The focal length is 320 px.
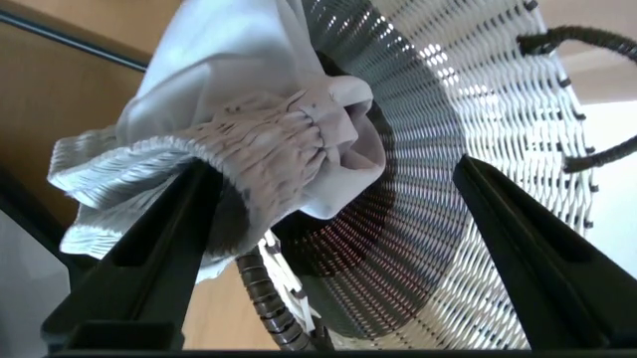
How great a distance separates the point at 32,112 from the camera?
49.9 centimetres

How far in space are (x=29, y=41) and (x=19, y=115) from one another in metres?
0.115

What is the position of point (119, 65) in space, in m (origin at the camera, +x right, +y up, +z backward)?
(-0.330, 0.194, -0.536)

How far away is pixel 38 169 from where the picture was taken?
0.514 m

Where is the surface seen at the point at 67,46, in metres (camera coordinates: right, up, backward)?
(-0.395, 0.213, -0.505)

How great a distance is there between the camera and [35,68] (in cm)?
49.4

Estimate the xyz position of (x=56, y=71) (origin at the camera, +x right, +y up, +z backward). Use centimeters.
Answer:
(-41.1, 17.3, -50.4)

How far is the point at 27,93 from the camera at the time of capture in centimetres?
49.4

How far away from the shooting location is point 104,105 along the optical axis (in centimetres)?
53.5

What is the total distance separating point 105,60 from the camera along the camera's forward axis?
1.730 ft

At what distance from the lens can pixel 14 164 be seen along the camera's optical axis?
502 millimetres

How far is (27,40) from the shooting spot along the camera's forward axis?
19.13 inches

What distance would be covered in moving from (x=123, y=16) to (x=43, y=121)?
0.699 ft

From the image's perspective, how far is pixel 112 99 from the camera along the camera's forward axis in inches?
21.22
